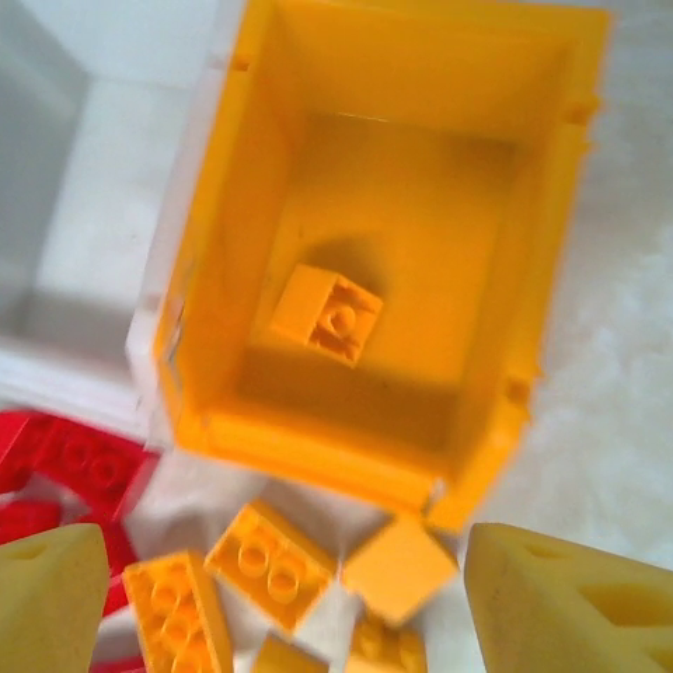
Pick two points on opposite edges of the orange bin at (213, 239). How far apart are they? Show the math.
Actual size ≈ 11.9 cm
Opposite edges: (195, 192), (552, 278)
Size in pixels = √((552 - 195)² + (278 - 192)²) = 367 px
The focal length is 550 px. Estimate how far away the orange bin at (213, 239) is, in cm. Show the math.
Depth = focal length × actual size / size in pixels = 550 × 11.9 / 367 = 17.8 cm
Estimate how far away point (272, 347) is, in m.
0.26
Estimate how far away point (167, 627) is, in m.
0.24
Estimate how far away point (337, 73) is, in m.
0.23
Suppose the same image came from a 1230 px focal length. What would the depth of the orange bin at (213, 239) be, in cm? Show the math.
Depth = focal length × actual size / size in pixels = 1230 × 11.9 / 367 = 39.9 cm
